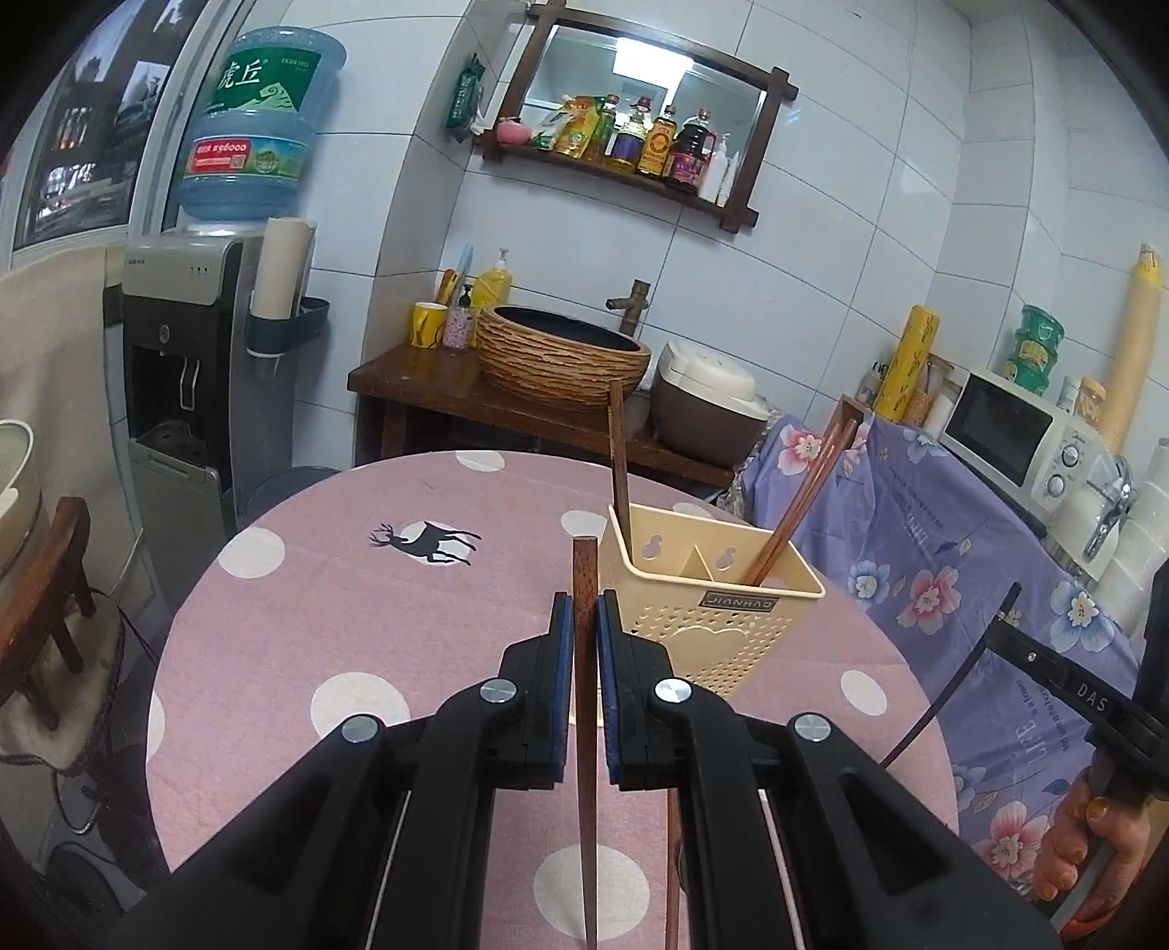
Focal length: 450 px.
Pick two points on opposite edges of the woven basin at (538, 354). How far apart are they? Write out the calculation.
Physical size: about 33.7 cm
Edges: (476, 337), (637, 383)
Size in the image = sqrt((637 - 476)^2 + (383 - 337)^2) = 167 px
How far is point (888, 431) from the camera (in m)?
1.016
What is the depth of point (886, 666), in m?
0.440
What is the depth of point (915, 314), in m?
0.944
